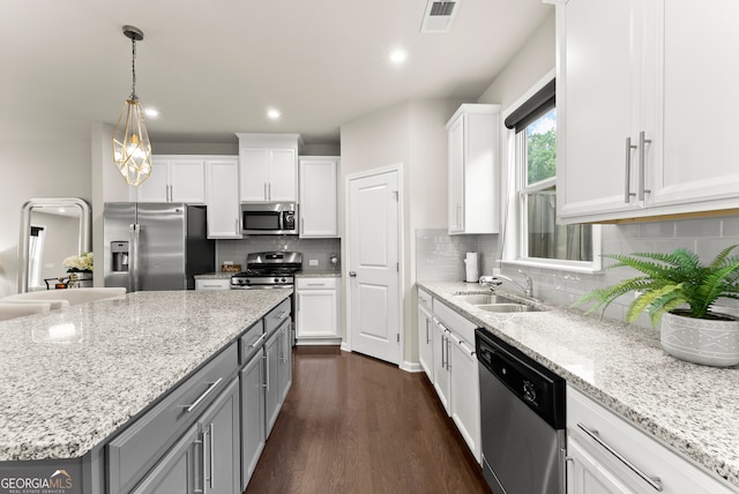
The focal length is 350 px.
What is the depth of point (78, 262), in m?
4.543
